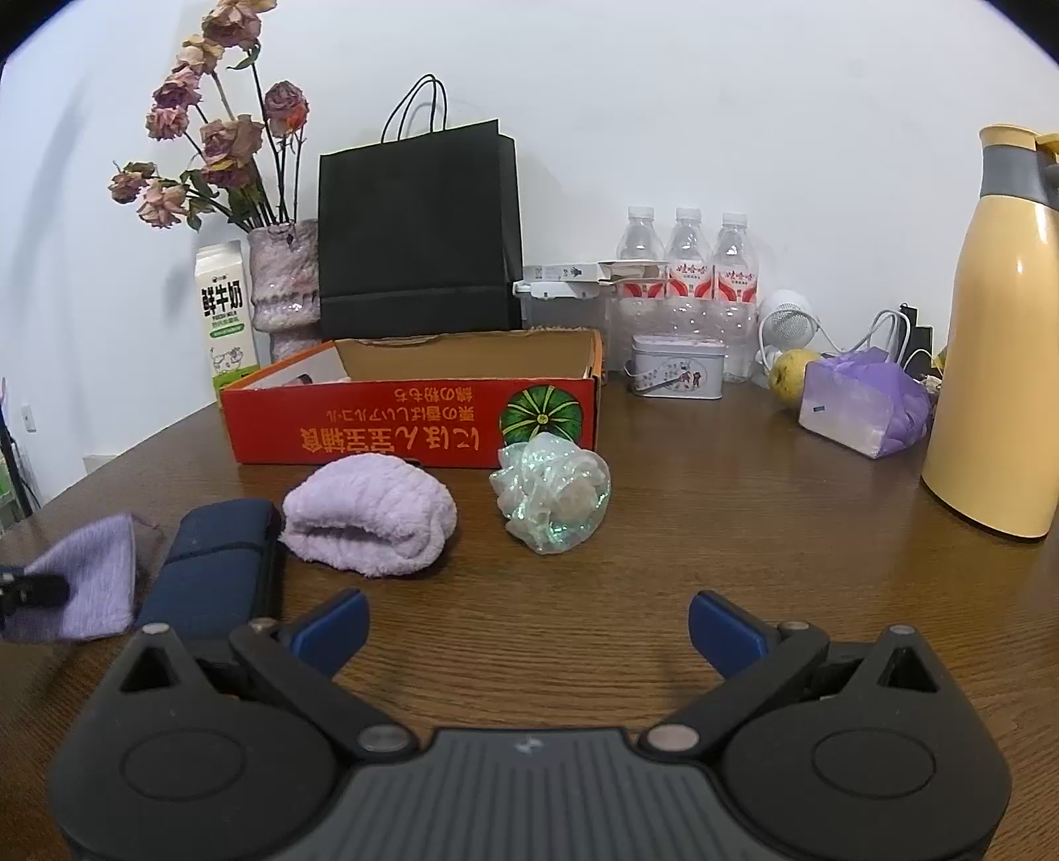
straight-line distance the yellow fruit at <788, 371> to the lilac fleece towel at <372, 515>	44.2 cm
gripper opening for the lilac fleece towel at <372, 515>	6.3 cm
farther item, the yellow fruit at <788, 371> vs the lilac fleece towel at <372, 515>	the yellow fruit
